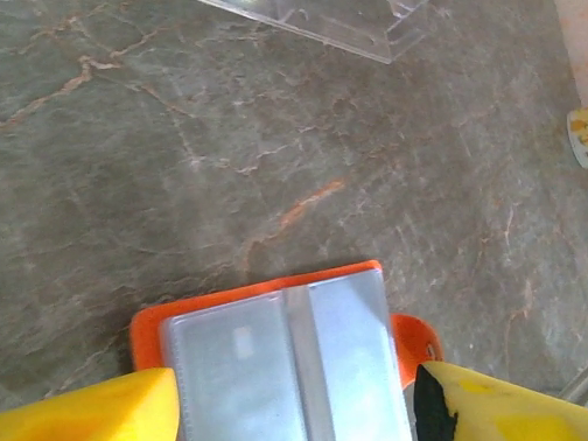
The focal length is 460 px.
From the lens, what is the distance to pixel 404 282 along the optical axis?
0.887ft

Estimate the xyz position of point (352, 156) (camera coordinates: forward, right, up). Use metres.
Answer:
(0.260, 0.033, 0.036)

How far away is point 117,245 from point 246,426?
0.079 meters

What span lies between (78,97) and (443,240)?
23.8cm

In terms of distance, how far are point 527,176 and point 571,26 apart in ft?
1.232

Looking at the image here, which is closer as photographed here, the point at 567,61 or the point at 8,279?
the point at 8,279

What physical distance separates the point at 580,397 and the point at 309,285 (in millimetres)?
363

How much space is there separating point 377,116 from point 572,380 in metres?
0.317

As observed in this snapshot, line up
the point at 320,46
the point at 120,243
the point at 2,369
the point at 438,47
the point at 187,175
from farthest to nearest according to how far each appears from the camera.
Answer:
the point at 438,47 > the point at 320,46 > the point at 187,175 > the point at 120,243 > the point at 2,369

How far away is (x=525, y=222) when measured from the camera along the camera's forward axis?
0.407m

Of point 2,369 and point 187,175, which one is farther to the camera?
point 187,175

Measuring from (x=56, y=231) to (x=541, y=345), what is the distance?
0.382 m

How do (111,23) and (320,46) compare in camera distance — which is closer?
(111,23)

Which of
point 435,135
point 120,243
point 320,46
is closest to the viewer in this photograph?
point 120,243

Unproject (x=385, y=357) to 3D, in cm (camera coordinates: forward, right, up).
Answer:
(22.5, 4.5, -6.7)

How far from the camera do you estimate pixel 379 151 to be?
0.915 feet

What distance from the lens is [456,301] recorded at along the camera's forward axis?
30.5 centimetres

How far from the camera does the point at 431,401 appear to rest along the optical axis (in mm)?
82

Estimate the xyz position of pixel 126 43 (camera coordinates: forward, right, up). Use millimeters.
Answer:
(177, -65, 69)

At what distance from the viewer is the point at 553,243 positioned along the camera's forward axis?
1.458 feet

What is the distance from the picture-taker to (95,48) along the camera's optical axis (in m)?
0.168

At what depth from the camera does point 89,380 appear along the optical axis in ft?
0.480

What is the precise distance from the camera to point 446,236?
311 millimetres
